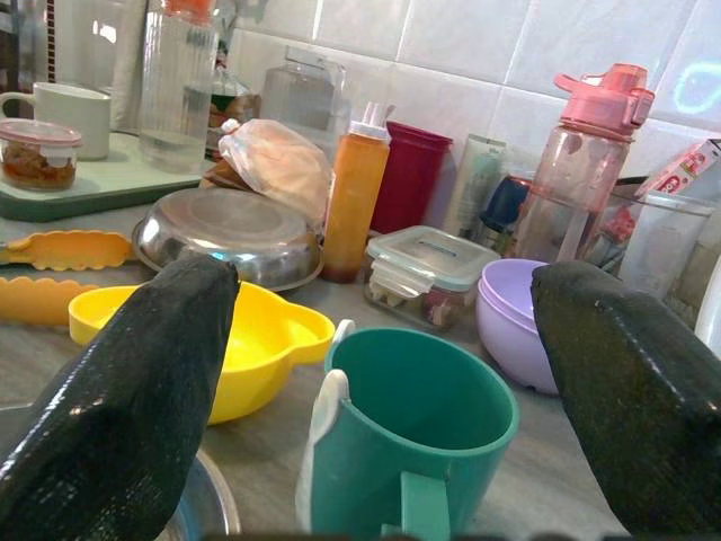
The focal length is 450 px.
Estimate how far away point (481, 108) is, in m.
0.683
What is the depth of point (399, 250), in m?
0.444
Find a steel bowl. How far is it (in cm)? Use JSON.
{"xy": [246, 230], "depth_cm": 41.4}
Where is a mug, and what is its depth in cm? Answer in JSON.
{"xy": [434, 406], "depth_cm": 22.9}
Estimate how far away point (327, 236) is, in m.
0.480
